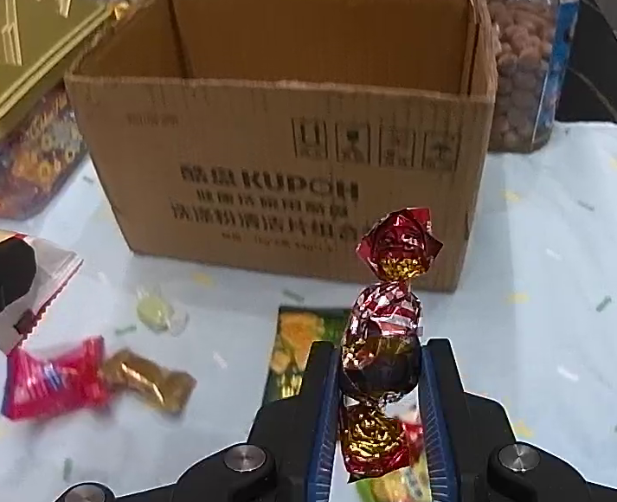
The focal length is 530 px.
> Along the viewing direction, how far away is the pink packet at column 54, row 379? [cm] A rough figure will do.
Its depth is about 28 centimetres.
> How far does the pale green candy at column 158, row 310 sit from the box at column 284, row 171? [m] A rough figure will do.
0.13 metres or so.
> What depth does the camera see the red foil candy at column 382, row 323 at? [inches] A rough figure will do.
That's 4 inches.
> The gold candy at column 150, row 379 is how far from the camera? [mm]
Estimated at 294 millimetres.
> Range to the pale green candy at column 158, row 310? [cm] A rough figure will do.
I'd say 33 centimetres.
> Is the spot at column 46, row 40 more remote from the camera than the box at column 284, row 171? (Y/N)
Y
